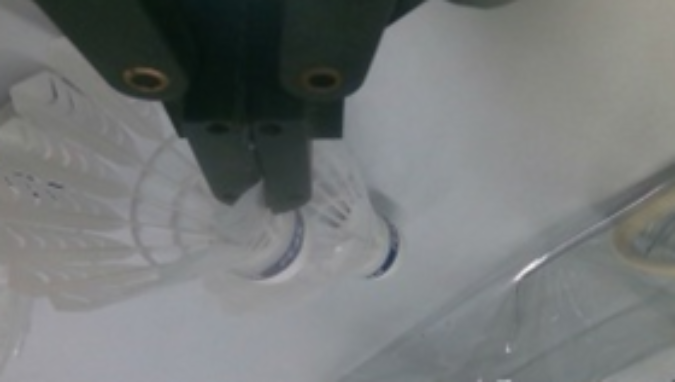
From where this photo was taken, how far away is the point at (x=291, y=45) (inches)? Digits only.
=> 2.5
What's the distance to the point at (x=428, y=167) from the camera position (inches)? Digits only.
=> 8.3
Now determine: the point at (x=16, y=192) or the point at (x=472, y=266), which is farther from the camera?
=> point at (x=472, y=266)
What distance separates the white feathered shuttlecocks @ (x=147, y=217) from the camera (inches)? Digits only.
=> 4.8
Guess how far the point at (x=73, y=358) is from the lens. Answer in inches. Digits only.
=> 9.1
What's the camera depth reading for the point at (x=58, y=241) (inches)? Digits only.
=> 4.5
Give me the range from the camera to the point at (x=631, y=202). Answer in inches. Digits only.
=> 10.2
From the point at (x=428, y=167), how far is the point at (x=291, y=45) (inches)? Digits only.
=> 6.0
